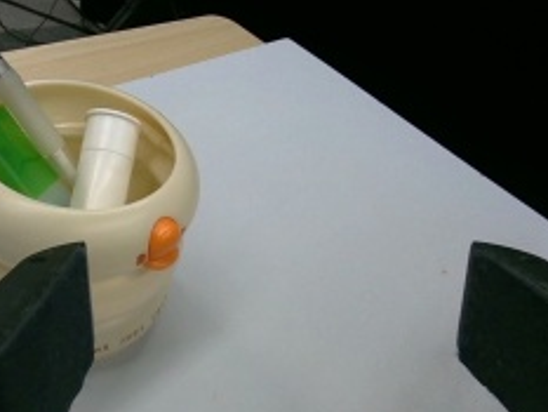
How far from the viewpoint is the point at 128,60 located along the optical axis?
48.2cm

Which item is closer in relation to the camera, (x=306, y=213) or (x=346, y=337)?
(x=346, y=337)

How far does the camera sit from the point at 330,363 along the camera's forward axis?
11.24 inches

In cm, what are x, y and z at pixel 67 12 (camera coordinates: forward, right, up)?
(175.1, -72.1, 67.2)

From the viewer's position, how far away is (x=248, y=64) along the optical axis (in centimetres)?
50.3

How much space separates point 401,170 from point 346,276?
153 mm

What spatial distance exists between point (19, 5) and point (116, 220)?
1823mm

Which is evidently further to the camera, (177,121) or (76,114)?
(177,121)

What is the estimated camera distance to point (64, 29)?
1.68m

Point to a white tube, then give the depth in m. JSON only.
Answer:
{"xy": [102, 158], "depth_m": 0.215}

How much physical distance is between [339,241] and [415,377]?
10.5 centimetres

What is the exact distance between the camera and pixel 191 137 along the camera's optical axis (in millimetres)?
390

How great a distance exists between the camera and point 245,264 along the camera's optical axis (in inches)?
12.49

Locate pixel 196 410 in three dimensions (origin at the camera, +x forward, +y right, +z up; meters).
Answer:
(0.239, -0.037, -0.099)

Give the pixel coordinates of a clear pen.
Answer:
(19, 104)

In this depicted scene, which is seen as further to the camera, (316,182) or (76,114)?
(316,182)

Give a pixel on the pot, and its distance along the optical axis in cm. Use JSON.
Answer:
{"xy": [81, 229], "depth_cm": 17.2}

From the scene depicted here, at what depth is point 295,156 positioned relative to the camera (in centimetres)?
41.9

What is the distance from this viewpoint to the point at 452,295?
0.36m

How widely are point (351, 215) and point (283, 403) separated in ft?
0.56
